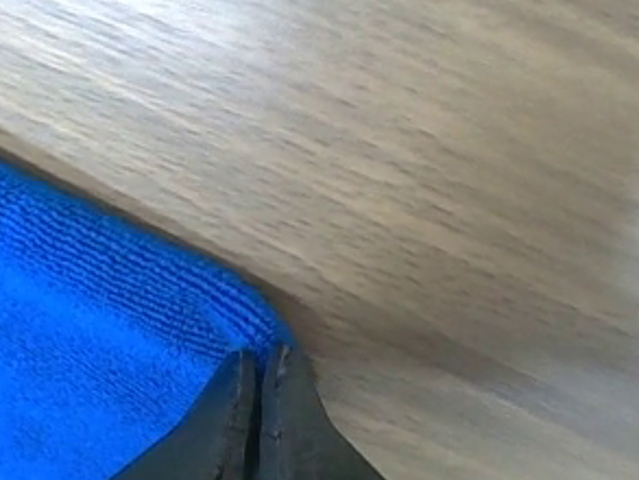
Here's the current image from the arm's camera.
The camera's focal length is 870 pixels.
Question: is the spot at [382, 225] behind the spot at [393, 457] depth-wise
Return JSON.
Answer: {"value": false}

Question: Figure out the depth difference between the spot at [232, 330] and the closer spot at [422, 60]
Measure in inches. Return JSON.
Answer: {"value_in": 1.0}

Question: is the spot at [592, 53] nearer to camera compared to the spot at [164, 94]
Return JSON.
Answer: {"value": true}

Question: Kindly provide the distance between the spot at [232, 330] and the spot at [382, 225]. Measure in inches. Return JSON.
Answer: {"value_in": 1.3}

Question: depth of the spot at [158, 121]
Measure in inches. Return JSON.
Answer: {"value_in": 5.6}

Question: Tell me how far it is between the spot at [592, 53] and the spot at [164, 94]. Measure in inches. Return JSON.
Answer: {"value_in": 2.6}

Question: Measure the straight-line distance from the spot at [422, 60] to the spot at [393, 457]. Measure in inches. Return JSON.
Answer: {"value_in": 3.0}

